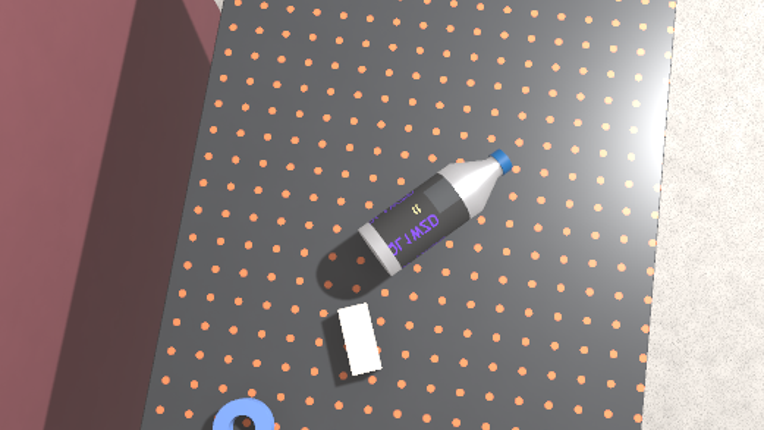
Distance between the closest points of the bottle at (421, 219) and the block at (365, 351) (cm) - 4.4 cm
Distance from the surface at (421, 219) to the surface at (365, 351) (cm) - 16.9 cm
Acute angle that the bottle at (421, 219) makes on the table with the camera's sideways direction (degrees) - 36°
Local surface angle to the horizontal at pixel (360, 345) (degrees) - 0°
